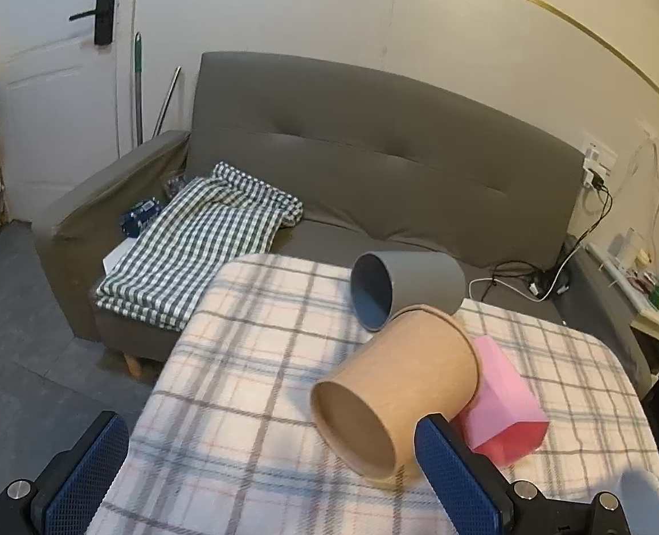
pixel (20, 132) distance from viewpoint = 101.4 centimeters
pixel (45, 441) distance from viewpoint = 53.5 centimeters
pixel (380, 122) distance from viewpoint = 86.1 centimeters
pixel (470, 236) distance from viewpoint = 95.0 centimeters
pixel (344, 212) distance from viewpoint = 96.0 centimeters
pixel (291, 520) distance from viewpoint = 16.4 centimeters
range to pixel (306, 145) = 89.9 centimeters
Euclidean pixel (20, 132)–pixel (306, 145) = 130.2 centimeters
